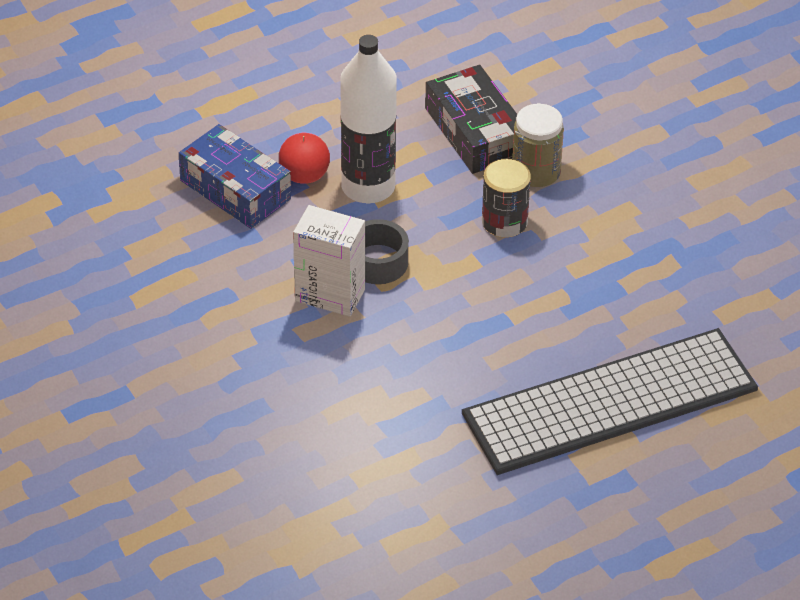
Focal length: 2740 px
The estimated depth of the box @ (235, 176) from the camera is 4.4 metres.
The jar @ (539, 143) is at a depth of 4.4 metres.
Measured from the camera, the point at (44, 93) is 4.6 metres away.
